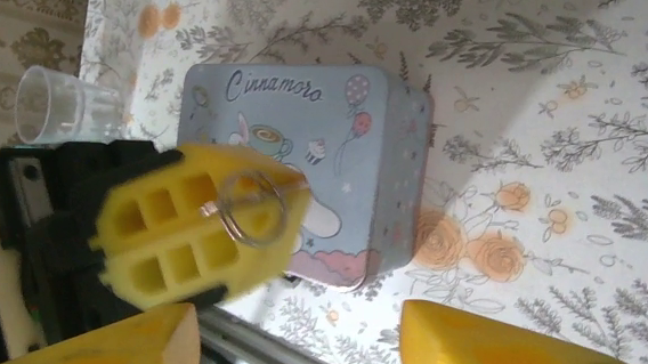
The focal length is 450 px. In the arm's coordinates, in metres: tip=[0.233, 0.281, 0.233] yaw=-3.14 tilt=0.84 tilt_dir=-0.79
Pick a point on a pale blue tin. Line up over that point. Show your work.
Pale blue tin: pixel (325, 144)
Spot straight below the gripper: (522, 245)
Offset right in the picture ≈ -0.087 m
Offset up in the picture ≈ 0.061 m
Picture right, in the arm's axes = (cos(yaw), sin(yaw)) = (cos(-3.14), sin(-3.14)) = (-1.000, -0.002)
Picture up, in the arm's axes = (-sin(yaw), cos(yaw)) = (0.002, -1.000)
Move = offset right * picture right + offset up * picture up = -0.087 * (-1.000, -0.002) + 0.061 * (0.002, -1.000) = (0.087, -0.061) m
New position = tip + move = (0.233, 0.281) + (0.087, -0.061) = (0.320, 0.220) m
Length of the move = sqrt(0.087^2 + (-0.061)^2) = 0.106 m
Lined up to begin with (within 0.02 m)? 0.106 >= 0.02, so no
